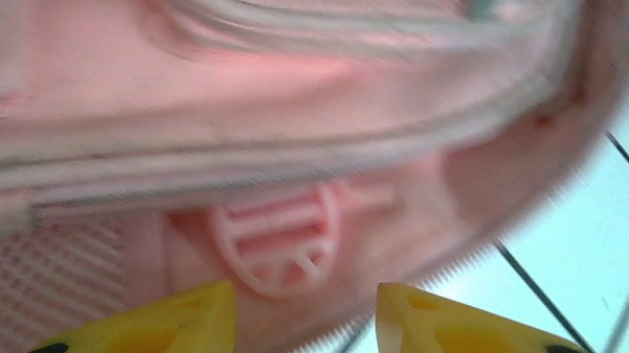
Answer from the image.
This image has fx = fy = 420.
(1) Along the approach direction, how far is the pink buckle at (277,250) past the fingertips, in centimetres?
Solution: 1.4 centimetres
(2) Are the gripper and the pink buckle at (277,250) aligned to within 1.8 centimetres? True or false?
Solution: True
